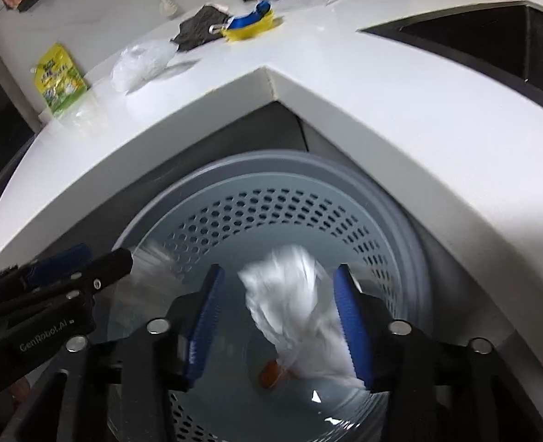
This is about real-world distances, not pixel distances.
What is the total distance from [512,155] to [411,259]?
8.0cm

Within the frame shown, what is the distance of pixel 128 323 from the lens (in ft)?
0.76

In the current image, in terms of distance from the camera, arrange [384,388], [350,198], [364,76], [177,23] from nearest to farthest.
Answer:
[384,388] < [364,76] < [350,198] < [177,23]

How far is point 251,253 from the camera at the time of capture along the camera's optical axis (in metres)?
0.34

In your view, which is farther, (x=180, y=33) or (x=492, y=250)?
(x=180, y=33)

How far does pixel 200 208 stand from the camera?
11.07 inches

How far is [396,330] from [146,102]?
29.8cm

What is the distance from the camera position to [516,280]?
71 mm

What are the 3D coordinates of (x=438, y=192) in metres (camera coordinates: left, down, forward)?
(-0.067, -0.011, 0.099)

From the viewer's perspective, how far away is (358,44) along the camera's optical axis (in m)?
0.19

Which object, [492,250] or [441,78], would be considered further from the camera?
[441,78]

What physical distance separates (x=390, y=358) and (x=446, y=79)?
0.505ft

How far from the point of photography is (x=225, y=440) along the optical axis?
195 millimetres

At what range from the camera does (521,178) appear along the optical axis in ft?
0.26

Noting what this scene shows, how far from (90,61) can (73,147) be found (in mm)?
495

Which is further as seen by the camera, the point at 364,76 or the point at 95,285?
the point at 364,76

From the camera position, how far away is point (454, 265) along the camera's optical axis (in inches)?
5.26

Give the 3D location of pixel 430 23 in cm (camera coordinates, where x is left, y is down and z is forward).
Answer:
(-15.5, -19.2, 19.4)

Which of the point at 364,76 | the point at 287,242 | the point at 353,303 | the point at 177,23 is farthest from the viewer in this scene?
the point at 177,23

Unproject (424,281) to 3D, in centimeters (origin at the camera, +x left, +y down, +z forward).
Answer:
(-8.3, 3.4, 13.6)

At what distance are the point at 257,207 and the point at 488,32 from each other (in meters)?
0.30

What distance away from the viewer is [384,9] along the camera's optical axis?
0.25m

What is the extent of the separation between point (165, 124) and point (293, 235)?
17.6 cm
